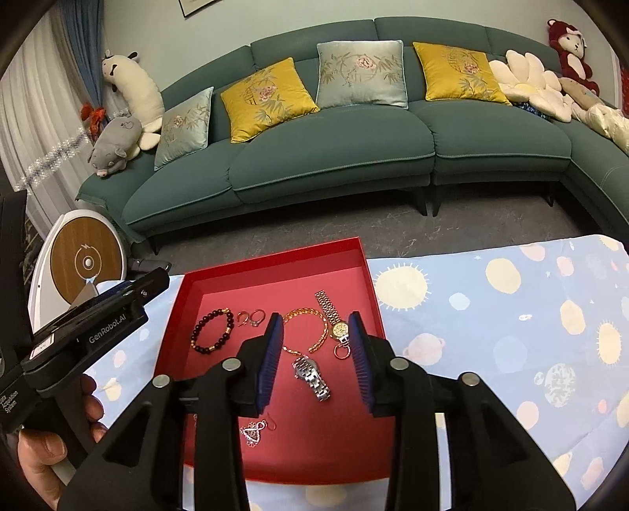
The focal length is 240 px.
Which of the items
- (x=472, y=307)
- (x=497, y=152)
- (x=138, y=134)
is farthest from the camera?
(x=138, y=134)

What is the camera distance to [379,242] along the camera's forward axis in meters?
0.870

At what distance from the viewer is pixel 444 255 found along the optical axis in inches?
11.00

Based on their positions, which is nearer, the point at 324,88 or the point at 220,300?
the point at 220,300

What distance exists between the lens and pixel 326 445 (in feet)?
0.545

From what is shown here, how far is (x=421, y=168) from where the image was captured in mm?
699

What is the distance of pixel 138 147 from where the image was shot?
103.2 cm

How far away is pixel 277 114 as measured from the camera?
3.056 feet

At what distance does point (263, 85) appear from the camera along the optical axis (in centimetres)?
92.4

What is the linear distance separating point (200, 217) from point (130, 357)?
2.506 feet

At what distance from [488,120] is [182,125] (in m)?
1.397

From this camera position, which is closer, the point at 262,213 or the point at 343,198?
the point at 343,198

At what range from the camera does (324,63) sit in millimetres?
890

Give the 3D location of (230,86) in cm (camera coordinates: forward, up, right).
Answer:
(104.5, 93.7, -46.5)

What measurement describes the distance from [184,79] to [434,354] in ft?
5.921

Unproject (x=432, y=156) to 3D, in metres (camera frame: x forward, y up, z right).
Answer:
(0.662, 0.314, 0.375)

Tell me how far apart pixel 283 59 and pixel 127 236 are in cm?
129.4
